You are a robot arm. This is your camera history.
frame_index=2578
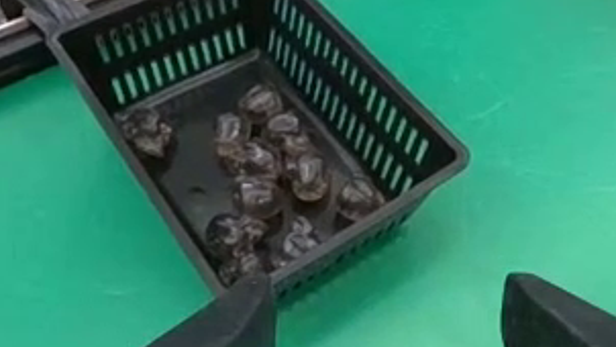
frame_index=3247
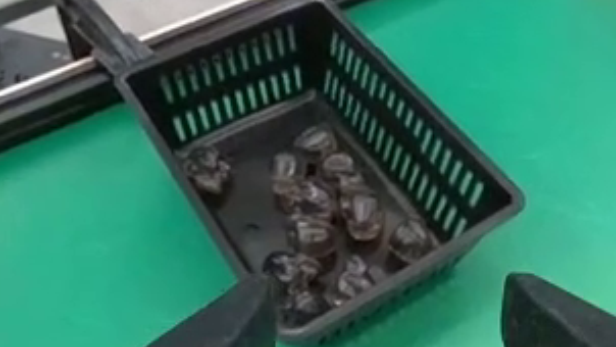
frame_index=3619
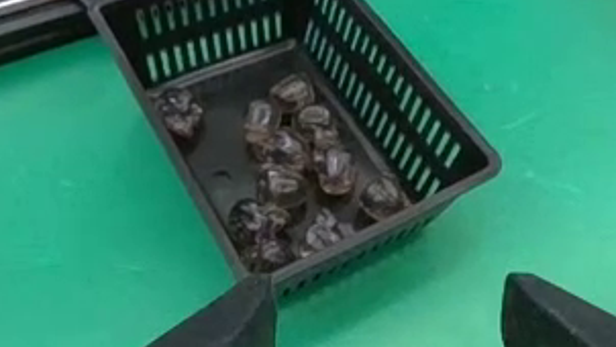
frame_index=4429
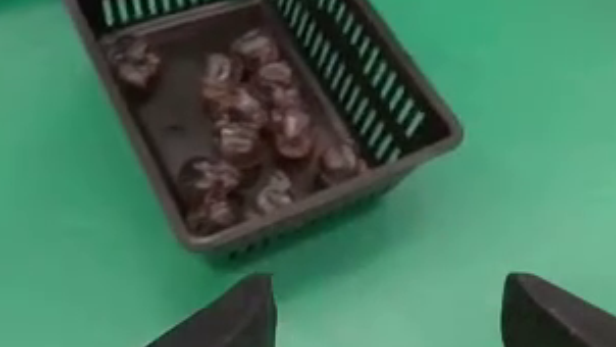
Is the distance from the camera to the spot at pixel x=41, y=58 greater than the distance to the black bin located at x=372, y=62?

Yep

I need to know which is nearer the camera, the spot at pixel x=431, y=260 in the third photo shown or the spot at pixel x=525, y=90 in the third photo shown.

The spot at pixel x=431, y=260 in the third photo shown

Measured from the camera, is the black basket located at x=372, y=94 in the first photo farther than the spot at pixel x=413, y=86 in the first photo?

Nope

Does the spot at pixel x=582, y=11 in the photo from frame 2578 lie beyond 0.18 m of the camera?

Yep

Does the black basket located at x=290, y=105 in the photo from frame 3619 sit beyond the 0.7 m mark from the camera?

Nope

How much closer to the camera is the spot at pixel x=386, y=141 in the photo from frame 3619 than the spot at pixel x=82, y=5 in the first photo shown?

0.057 m

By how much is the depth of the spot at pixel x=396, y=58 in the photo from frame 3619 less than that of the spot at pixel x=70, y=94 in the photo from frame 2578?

0.069 m

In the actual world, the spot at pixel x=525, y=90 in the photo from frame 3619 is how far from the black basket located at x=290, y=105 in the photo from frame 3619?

0.132 m

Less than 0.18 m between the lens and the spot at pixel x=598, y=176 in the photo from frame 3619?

Nope

